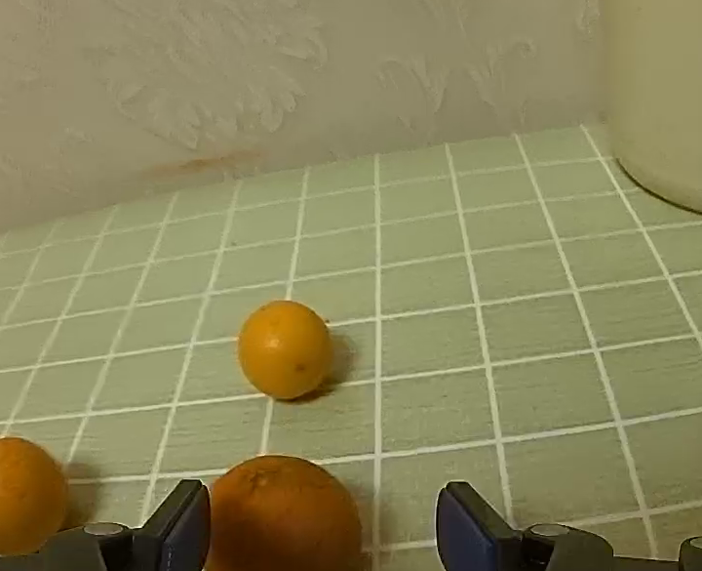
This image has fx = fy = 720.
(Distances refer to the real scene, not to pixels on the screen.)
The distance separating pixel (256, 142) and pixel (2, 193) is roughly 17.4cm.
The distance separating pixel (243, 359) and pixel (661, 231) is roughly 17.9cm.
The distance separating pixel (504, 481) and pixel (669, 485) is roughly 4.9cm.
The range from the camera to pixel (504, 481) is 20.3cm.
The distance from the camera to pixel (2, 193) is 43.5cm.
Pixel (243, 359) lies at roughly 24.3cm from the camera.
